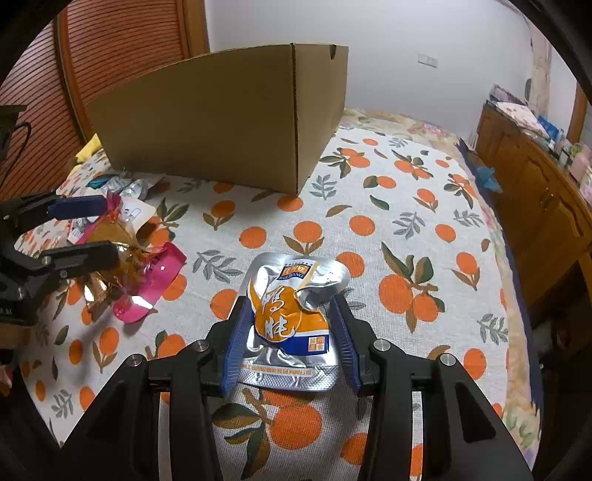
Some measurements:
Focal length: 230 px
Depth-wise, how much farther is the point at (225,191) than the point at (464,294)? Measure in centimeters.
7.7 cm.
What's the as-the-crow-flies distance from the point at (225,191) to the point at (299,229)? Measure in centimeters.
8.3 cm.
Check if the point at (335,71) is closer to camera than the point at (299,229). Return a boolean.
False
Quick one: the point at (367,252) or the point at (295,106), which is farther out from the camera?
The point at (367,252).
I need to know if the point at (134,333) is closer than 20 cm to the camera. Return a boolean.
True
